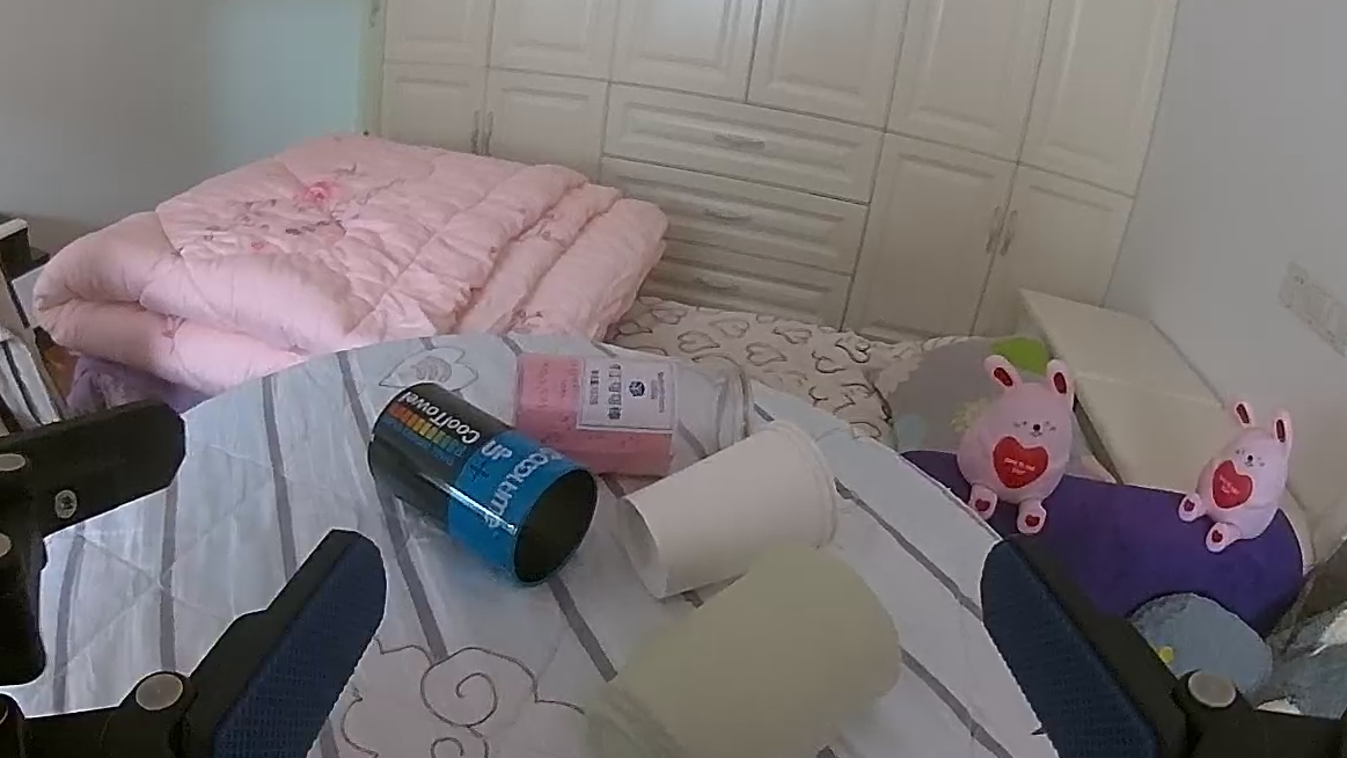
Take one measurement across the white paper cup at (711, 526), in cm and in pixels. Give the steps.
Physical span: about 10.7 cm
Edge pixels: (634, 565), (828, 469)
Span in pixels = sqrt((828 - 634)^2 + (565 - 469)^2) = 216 px
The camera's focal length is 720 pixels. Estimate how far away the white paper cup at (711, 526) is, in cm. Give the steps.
Distance from the camera = focal length * physical span / span in pixels = 720 * 10.7 / 216 = 35.7 cm
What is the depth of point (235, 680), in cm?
6.6
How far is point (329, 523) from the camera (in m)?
0.34
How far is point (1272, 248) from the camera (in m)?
1.05
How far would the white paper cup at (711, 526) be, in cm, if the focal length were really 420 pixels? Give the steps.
Distance from the camera = focal length * physical span / span in pixels = 420 * 10.7 / 216 = 20.8 cm
